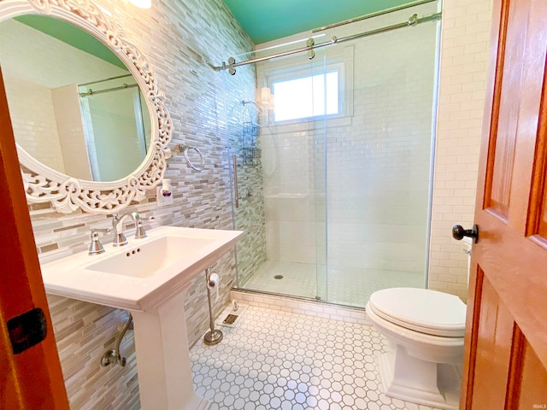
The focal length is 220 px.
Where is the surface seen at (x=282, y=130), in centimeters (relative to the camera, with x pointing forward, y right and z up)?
(248, 10, 84)

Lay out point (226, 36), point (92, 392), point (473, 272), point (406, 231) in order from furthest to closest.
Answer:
point (406, 231) > point (226, 36) > point (92, 392) > point (473, 272)

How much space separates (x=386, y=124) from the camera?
2221mm

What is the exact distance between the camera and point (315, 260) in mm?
2494

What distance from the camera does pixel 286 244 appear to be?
2641 mm

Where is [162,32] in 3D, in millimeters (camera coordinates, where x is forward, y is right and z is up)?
(1263, -631, 987)

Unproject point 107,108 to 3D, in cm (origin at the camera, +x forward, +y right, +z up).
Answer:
(102, -76, 44)

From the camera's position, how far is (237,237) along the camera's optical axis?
3.47 feet

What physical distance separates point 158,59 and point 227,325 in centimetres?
181

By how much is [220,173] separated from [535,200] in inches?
68.2

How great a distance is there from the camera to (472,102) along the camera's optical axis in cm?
137

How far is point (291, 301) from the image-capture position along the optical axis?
1.82 m

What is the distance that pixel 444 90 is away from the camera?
1415mm

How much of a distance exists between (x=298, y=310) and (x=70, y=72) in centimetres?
194

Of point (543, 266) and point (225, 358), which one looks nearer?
point (543, 266)

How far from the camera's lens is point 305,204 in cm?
250

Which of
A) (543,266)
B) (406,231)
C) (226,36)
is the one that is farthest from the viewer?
(406,231)

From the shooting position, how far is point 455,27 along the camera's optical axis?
53.3 inches

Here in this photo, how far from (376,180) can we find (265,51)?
1765 mm

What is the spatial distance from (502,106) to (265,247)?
233 centimetres

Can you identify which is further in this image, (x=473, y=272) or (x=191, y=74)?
(x=191, y=74)

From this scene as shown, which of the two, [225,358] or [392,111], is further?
[392,111]

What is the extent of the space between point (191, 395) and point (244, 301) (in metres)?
0.92
